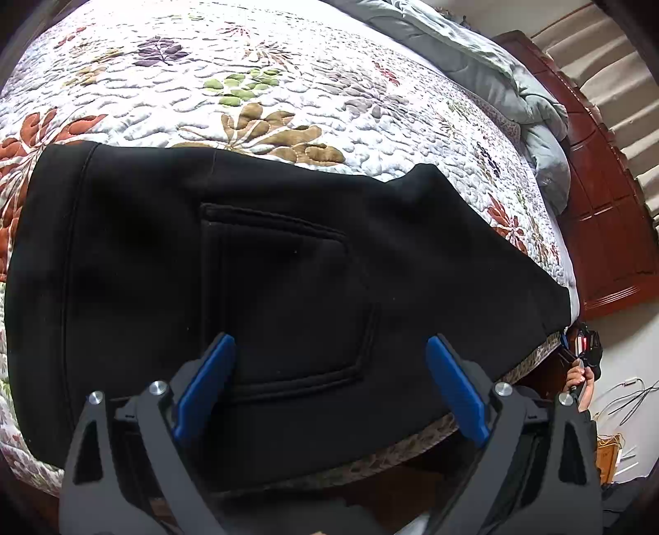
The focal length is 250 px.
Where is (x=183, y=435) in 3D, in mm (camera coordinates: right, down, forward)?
(-44, 49, 53)

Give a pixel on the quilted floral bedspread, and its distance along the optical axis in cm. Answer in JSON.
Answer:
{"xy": [288, 82], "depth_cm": 21.4}

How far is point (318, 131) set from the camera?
0.207 m

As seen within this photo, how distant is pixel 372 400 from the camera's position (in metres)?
0.136

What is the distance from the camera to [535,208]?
0.543 m

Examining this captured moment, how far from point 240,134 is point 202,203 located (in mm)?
93

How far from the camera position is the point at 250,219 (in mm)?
122

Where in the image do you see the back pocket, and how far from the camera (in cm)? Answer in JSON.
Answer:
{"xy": [284, 304], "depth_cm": 12.5}

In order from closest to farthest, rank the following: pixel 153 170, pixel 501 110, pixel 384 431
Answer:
1. pixel 153 170
2. pixel 384 431
3. pixel 501 110

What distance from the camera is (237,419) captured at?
0.097 m

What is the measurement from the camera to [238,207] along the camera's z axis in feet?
0.390

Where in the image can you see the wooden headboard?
(609,214)

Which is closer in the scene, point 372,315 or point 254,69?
point 372,315

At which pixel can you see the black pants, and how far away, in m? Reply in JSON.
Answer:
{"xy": [288, 268], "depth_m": 0.130}

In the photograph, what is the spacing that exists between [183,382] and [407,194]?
0.205 m

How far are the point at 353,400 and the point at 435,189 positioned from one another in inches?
7.58

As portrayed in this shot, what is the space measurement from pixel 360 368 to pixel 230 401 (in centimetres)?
7.6

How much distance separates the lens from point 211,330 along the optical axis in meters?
0.102

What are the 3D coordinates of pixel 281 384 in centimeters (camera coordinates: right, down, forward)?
(-2.5, 5.5, 11.2)

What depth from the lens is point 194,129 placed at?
0.146m

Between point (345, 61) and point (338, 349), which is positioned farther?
point (345, 61)
